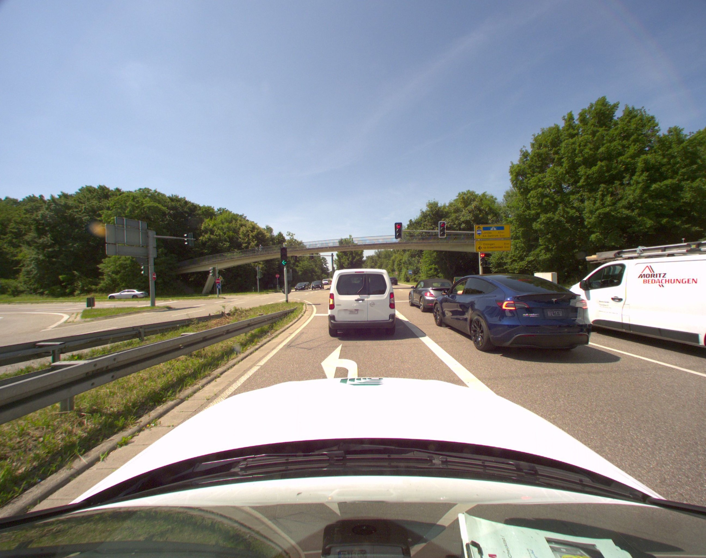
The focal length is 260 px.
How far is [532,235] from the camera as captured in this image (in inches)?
949

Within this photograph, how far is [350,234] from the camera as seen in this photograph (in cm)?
5928

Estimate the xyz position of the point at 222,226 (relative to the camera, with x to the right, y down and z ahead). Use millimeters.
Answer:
(-29836, -11071, 58183)

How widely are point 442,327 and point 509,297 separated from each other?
11.1ft

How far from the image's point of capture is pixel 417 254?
58.1 meters

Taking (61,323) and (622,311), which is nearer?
(622,311)

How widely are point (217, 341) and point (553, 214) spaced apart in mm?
23798

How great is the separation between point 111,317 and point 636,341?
22.8 m

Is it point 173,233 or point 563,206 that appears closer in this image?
point 563,206

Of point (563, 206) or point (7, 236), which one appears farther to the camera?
point (7, 236)

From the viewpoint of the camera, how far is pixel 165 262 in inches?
1751

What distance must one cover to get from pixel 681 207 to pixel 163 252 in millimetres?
60036

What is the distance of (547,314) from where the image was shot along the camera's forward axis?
4.68m

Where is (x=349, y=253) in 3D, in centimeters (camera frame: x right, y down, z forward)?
(-156, -434, 4811)

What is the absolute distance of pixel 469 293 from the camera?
6448 mm

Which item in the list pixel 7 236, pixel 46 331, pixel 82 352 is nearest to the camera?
pixel 82 352

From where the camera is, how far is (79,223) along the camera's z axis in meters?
45.3

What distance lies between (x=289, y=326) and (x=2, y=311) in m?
37.8

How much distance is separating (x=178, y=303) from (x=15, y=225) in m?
56.4

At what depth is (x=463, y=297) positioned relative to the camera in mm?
6489

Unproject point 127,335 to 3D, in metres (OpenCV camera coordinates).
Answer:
(-5.62, 1.41, 6.45)

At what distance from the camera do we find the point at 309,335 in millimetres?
7266

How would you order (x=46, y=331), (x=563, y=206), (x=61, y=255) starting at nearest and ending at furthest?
1. (x=46, y=331)
2. (x=563, y=206)
3. (x=61, y=255)
